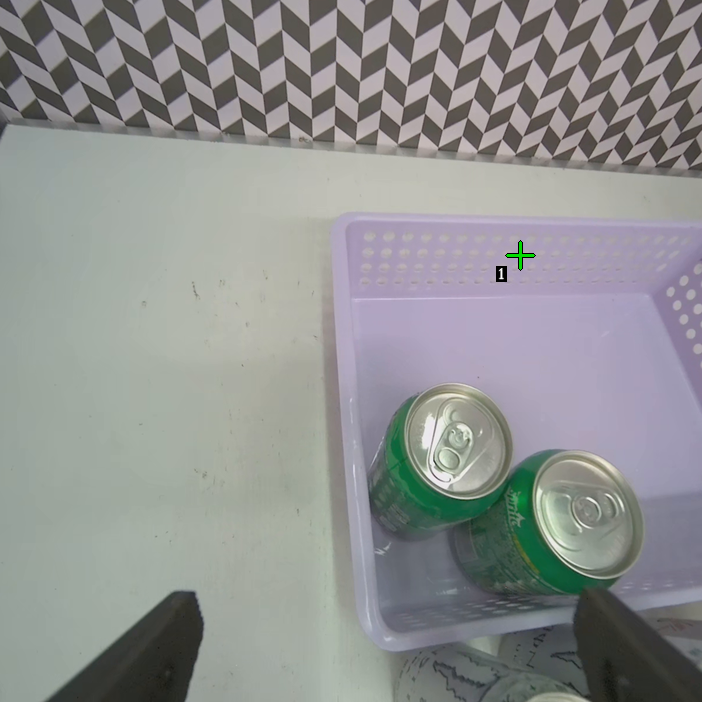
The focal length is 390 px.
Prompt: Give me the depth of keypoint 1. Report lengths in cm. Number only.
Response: 33.6

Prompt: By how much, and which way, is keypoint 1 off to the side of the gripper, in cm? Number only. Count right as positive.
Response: 13.3

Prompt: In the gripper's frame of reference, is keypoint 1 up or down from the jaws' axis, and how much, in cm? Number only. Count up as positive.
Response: 2.0

